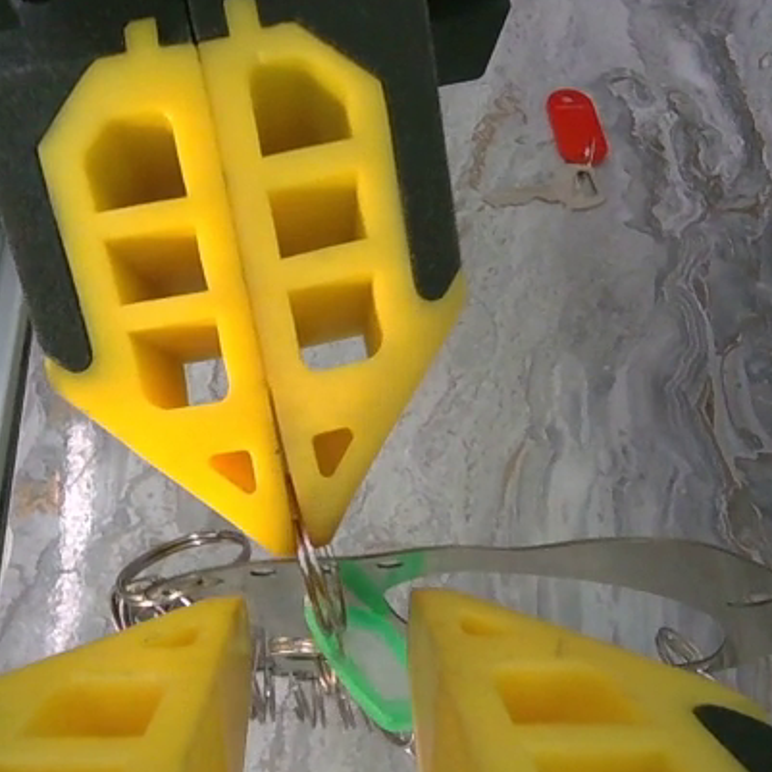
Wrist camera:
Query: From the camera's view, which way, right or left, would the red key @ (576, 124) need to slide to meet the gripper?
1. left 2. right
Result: 1. left
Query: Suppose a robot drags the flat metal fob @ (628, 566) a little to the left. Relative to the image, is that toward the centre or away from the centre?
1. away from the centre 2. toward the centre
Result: 2. toward the centre
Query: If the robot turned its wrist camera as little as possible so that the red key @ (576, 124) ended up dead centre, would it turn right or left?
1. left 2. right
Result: 2. right
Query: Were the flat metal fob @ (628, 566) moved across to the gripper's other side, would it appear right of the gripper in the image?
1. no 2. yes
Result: 1. no
